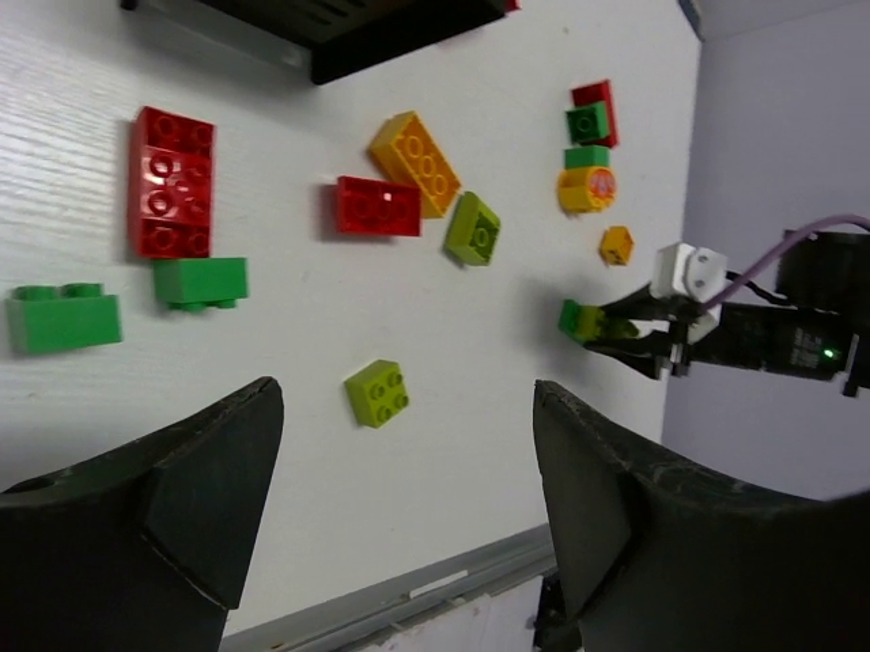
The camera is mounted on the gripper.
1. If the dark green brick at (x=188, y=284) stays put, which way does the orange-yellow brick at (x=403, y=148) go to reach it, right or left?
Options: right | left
left
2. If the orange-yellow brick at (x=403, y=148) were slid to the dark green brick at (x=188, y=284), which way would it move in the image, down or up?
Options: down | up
down
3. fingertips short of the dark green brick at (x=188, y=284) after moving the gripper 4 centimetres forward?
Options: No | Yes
Yes
